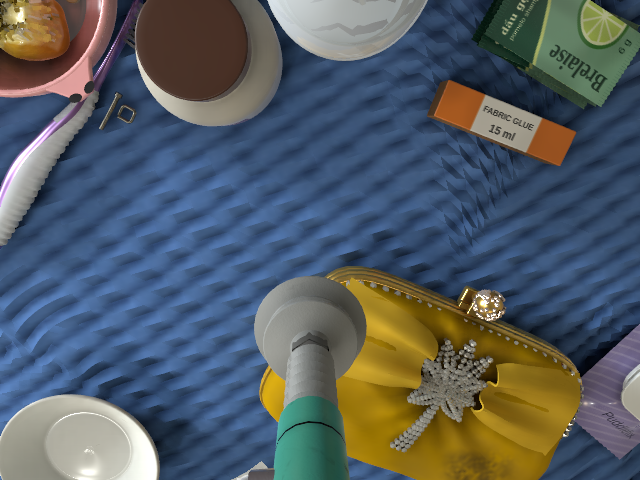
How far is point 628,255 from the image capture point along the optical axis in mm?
322

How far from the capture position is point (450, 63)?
11.27 inches

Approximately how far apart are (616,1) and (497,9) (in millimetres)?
78

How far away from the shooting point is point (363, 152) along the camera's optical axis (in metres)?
0.298

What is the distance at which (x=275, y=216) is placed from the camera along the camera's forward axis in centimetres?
30.7

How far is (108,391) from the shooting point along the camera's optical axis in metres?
0.337

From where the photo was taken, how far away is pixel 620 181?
308 mm

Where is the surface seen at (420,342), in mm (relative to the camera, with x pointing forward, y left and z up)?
(273, -59, -60)

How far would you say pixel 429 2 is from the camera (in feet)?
0.912

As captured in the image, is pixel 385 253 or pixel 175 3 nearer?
pixel 175 3

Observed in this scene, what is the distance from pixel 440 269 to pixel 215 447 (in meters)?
0.212

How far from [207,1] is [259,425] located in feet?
0.921

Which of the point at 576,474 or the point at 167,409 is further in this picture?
the point at 576,474

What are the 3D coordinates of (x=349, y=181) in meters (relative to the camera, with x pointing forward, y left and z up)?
(0.303, -0.019, 0.038)

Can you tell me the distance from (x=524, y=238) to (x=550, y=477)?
19.9 cm

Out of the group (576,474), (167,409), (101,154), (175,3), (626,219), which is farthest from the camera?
(576,474)

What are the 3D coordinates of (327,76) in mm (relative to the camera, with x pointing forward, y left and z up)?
(288, -5, 101)

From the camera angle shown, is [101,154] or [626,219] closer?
[101,154]

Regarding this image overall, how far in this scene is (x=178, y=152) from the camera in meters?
0.294

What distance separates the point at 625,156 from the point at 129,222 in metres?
0.326

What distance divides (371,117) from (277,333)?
17.2cm

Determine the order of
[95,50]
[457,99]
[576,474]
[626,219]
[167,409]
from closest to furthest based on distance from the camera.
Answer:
1. [95,50]
2. [457,99]
3. [626,219]
4. [167,409]
5. [576,474]

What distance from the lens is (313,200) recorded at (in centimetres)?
30.5
